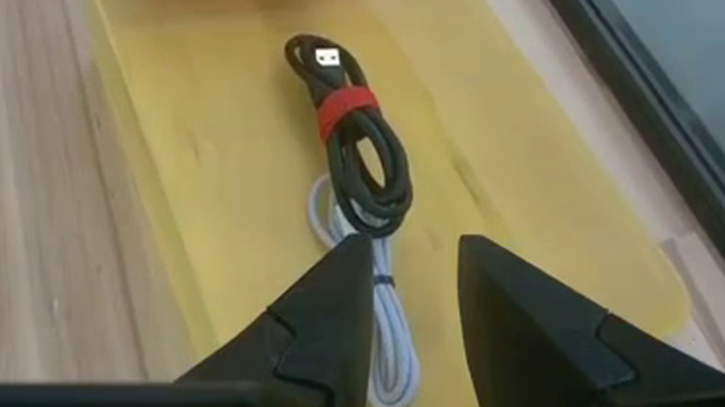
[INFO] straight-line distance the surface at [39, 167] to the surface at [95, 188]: 0.025 m
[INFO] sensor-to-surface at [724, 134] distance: 1.923 m
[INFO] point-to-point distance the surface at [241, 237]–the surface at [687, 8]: 2.421 m
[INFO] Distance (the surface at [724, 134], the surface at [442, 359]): 1.979 m
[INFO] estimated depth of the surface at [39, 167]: 0.268 m
